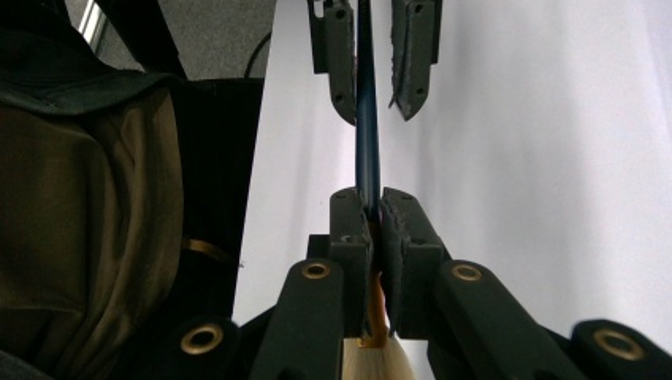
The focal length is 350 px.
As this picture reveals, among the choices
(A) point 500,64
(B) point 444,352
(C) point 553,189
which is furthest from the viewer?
(A) point 500,64

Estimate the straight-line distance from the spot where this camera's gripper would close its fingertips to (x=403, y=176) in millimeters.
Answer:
103

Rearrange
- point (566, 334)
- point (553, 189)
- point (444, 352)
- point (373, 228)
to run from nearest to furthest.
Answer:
point (444, 352) → point (373, 228) → point (566, 334) → point (553, 189)

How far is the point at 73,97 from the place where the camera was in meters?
0.30

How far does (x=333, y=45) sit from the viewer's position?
114 mm

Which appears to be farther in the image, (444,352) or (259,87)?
(259,87)

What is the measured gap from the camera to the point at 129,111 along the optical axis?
32.6 centimetres

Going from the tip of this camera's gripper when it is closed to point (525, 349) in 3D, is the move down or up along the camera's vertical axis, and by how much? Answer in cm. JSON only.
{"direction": "down", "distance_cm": 1.7}

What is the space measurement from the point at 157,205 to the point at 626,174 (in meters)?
0.34

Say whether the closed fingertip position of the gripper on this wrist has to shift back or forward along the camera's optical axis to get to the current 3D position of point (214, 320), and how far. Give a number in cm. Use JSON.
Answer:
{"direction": "back", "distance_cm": 5.4}

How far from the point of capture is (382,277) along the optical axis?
90mm

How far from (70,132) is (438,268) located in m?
0.31

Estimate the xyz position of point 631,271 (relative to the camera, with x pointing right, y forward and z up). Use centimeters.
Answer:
(15.8, 18.2, -4.3)

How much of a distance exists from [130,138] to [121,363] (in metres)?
0.19

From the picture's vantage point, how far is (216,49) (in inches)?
40.54

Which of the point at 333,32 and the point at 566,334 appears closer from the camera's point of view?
the point at 333,32

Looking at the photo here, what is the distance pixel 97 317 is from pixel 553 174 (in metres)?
0.33

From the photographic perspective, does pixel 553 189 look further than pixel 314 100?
No

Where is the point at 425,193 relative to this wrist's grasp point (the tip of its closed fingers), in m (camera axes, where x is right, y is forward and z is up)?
(0.044, 0.092, 0.004)

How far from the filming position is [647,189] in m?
0.19

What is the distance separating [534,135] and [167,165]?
0.999 feet

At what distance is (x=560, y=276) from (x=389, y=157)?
114mm

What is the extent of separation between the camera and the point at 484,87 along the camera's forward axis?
0.728 feet

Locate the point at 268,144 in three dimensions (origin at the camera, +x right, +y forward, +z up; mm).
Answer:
(-43, 221, 29)

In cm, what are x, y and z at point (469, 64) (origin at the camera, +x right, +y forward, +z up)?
(8.9, 22.8, 8.4)

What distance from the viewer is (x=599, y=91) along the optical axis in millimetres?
215

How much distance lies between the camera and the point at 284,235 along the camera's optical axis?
20.4 centimetres
